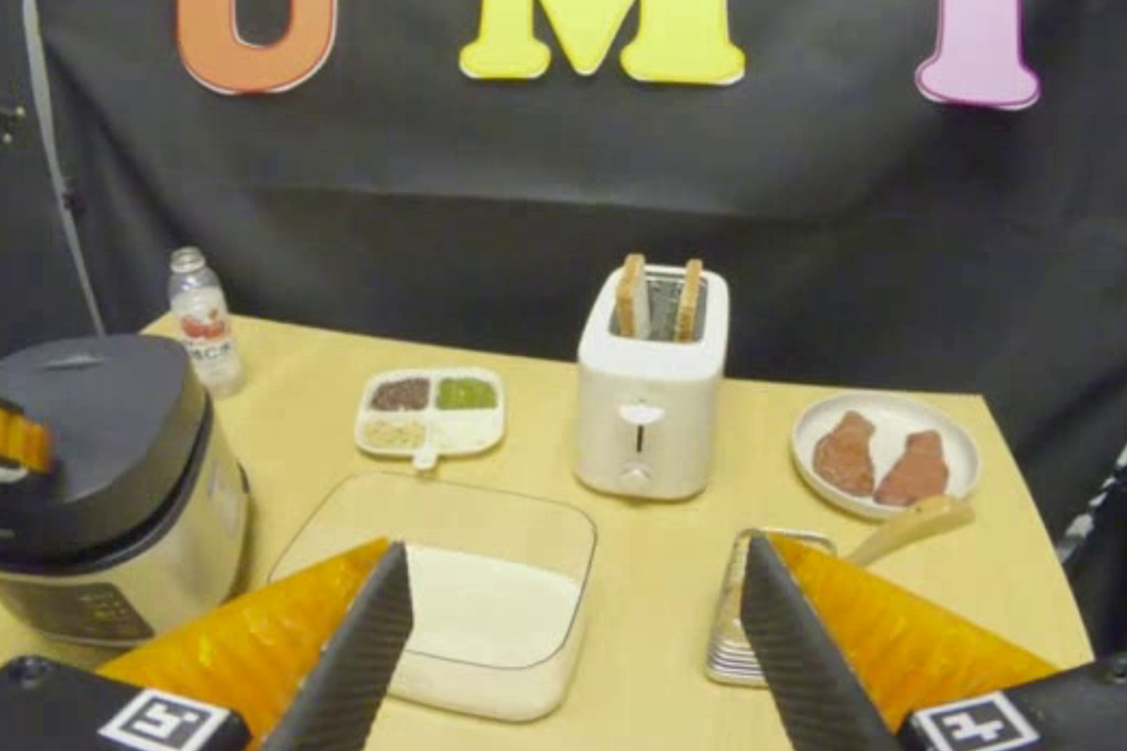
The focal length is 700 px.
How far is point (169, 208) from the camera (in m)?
0.961
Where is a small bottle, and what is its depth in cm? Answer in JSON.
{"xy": [191, 283], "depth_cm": 70.6}
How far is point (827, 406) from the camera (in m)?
0.753
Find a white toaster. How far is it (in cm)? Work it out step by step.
Position in the image: (642, 456)
Edges: (580, 372), (714, 390)
Apparent size = √((714 − 580)² + (390 − 372)²) = 135 px
Actual size ≈ 11.8 cm
Depth = focal length × actual size ÷ apparent size = 700 × 11.8 ÷ 135 = 61.2 cm
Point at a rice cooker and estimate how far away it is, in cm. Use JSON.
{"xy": [96, 542], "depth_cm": 32.4}
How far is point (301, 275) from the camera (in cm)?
101.2
